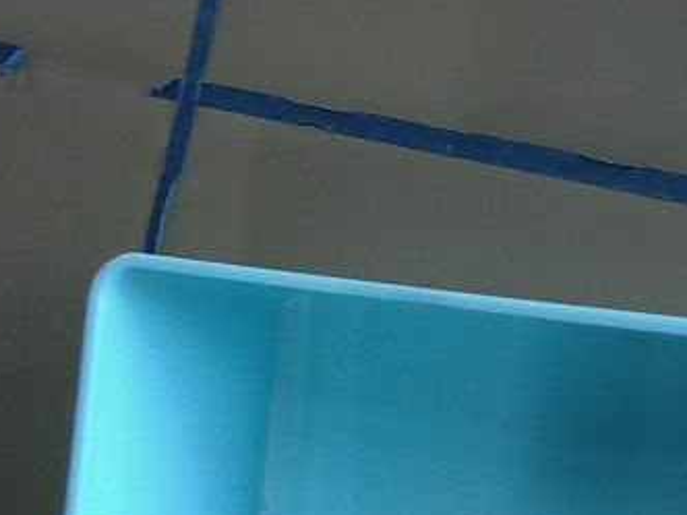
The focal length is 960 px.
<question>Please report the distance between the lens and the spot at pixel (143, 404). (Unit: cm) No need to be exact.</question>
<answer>30 centimeters</answer>
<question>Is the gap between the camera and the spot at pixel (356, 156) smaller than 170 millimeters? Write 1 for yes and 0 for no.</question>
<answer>0</answer>
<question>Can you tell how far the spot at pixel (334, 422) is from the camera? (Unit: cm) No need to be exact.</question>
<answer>36 centimeters</answer>
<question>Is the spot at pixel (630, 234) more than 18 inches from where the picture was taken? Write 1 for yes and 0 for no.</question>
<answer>0</answer>
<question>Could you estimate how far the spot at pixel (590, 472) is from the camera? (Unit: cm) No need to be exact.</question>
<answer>32 centimeters</answer>
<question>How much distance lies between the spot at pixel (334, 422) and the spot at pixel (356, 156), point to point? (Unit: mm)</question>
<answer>100 millimeters</answer>
